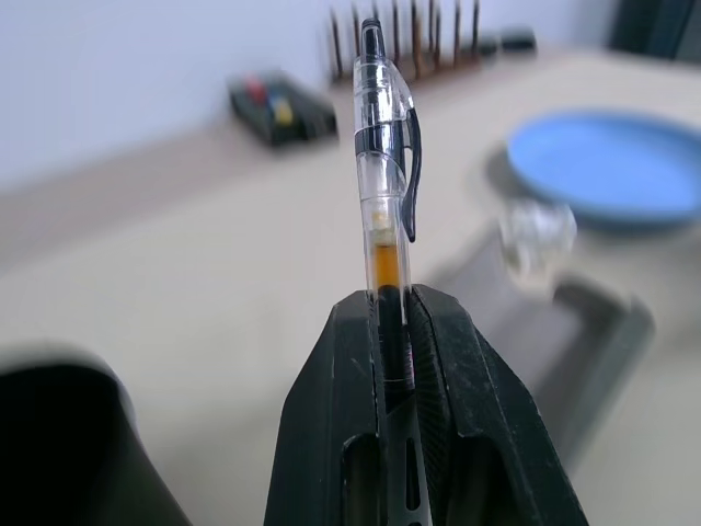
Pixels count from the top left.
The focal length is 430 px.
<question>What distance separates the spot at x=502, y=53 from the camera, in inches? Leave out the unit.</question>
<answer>27.8</answer>
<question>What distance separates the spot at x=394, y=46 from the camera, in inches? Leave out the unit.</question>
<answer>26.8</answer>
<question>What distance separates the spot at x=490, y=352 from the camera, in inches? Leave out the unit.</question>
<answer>2.8</answer>
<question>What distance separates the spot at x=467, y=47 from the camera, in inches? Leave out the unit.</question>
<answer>27.2</answer>
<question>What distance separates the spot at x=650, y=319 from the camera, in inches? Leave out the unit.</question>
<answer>9.4</answer>
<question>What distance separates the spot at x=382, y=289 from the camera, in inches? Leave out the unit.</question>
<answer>3.7</answer>
